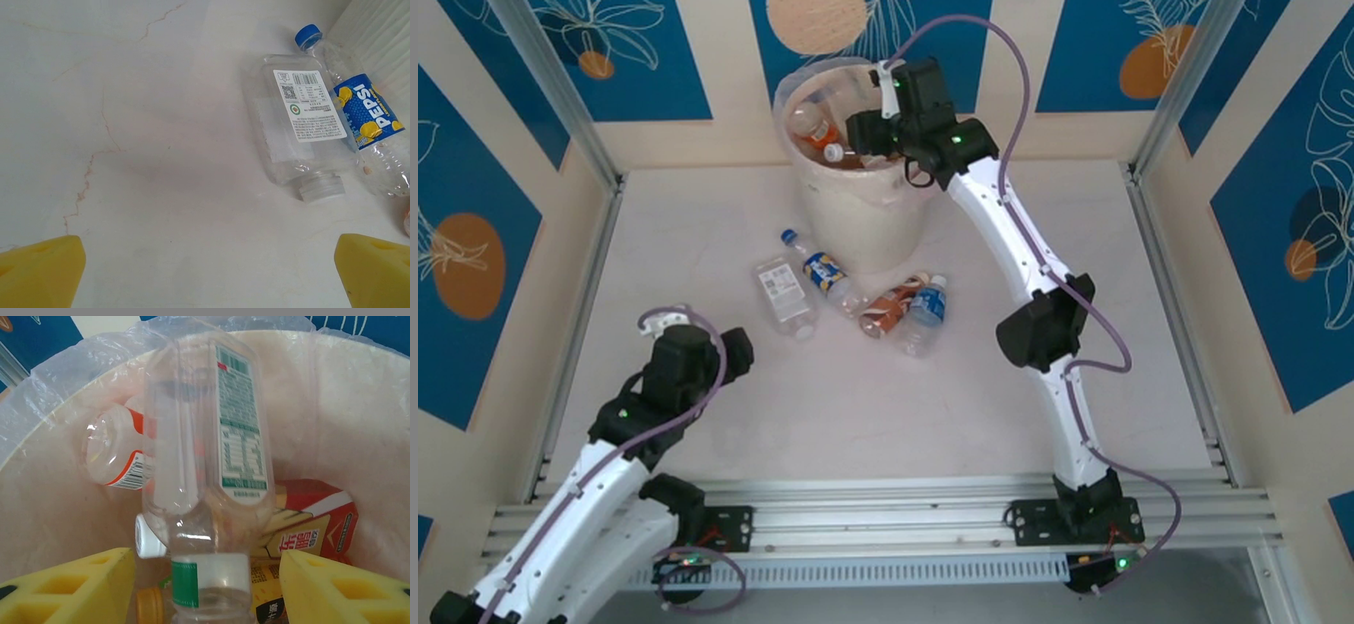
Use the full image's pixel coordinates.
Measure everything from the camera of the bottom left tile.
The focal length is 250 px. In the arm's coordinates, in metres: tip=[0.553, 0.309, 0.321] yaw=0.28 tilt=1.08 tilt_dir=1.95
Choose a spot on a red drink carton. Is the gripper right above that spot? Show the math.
Red drink carton: at (314, 515)
Where the gripper would land: (213, 571)
Error right in the picture ≈ 0.065 m
Error up in the picture ≈ 0.054 m
Picture right, in the arm's axes = (cos(yaw), sin(yaw)) = (cos(0.28), sin(0.28)) = (0.961, 0.276)
Picture up, in the arm's axes = (-sin(yaw), cos(yaw)) = (-0.276, 0.961)
Move = error right × picture right + error up × picture up = 0.065 × (0.961, 0.276) + 0.054 × (-0.276, 0.961) = (0.048, 0.070) m
Goal = tip + move = (0.553, 0.309) + (0.048, 0.070) = (0.601, 0.379) m
Length of the move = √(0.048² + 0.070²) = 0.085 m
Lined up (within 0.02 m)? 0.085 ≥ 0.02, so no
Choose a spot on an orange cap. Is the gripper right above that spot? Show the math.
Orange cap: at (149, 605)
Where the gripper would land: (213, 571)
Error right in the picture ≈ -0.059 m
Error up in the picture ≈ -0.004 m
Picture right, in the arm's axes = (cos(yaw), sin(yaw)) = (cos(0.28), sin(0.28)) = (0.961, 0.276)
Picture up, in the arm's axes = (-sin(yaw), cos(yaw)) = (-0.276, 0.961)
Move = error right × picture right + error up × picture up = -0.059 × (0.961, 0.276) + (-0.004) × (-0.276, 0.961) = (-0.056, -0.020) m
Goal = tip + move = (0.553, 0.309) + (-0.056, -0.020) = (0.497, 0.289) m
Length of the move = √((-0.056)² + (-0.020)²) = 0.059 m
Lined up (within 0.02 m)? 0.059 ≥ 0.02, so no
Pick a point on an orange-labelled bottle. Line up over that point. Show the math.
Orange-labelled bottle: at (115, 453)
Where the gripper would land: (213, 571)
Error right in the picture ≈ -0.066 m
Error up in the picture ≈ 0.076 m
Picture right, in the arm's axes = (cos(yaw), sin(yaw)) = (cos(0.28), sin(0.28)) = (0.961, 0.276)
Picture up, in the arm's axes = (-sin(yaw), cos(yaw)) = (-0.276, 0.961)
Move = error right × picture right + error up × picture up = -0.066 × (0.961, 0.276) + 0.076 × (-0.276, 0.961) = (-0.084, 0.055) m
Goal = tip + move = (0.553, 0.309) + (-0.084, 0.055) = (0.469, 0.364) m
Length of the move = √((-0.084)² + 0.055²) = 0.100 m
Lined up to begin with (within 0.02 m)? 0.100 ≥ 0.02, so no
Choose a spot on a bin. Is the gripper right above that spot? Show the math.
Bin: at (345, 413)
Where the gripper would land: (213, 571)
Error right in the picture ≈ 0.092 m
Error up in the picture ≈ 0.110 m
Picture right, in the arm's axes = (cos(yaw), sin(yaw)) = (cos(0.28), sin(0.28)) = (0.961, 0.276)
Picture up, in the arm's axes = (-sin(yaw), cos(yaw)) = (-0.276, 0.961)
Move = error right × picture right + error up × picture up = 0.092 × (0.961, 0.276) + 0.110 × (-0.276, 0.961) = (0.058, 0.131) m
Goal = tip + move = (0.553, 0.309) + (0.058, 0.131) = (0.611, 0.440) m
Length of the move = √(0.058² + 0.131²) = 0.143 m
Lined up (within 0.02 m)? 0.143 ≥ 0.02, so no
